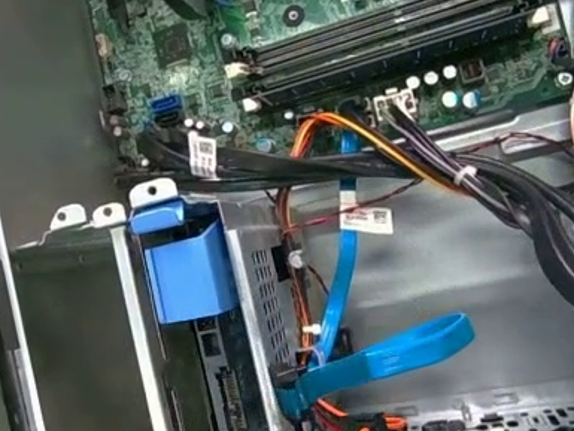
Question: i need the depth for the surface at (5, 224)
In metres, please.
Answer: The depth is 0.201m.

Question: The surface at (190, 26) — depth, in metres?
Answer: The depth is 0.344m.

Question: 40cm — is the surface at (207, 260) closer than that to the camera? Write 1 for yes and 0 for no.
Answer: 1

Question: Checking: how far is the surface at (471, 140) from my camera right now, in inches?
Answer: Its depth is about 12.6in.

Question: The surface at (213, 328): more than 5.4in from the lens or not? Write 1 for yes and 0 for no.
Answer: 1

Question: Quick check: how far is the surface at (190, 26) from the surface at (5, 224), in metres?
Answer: 0.188m or so.

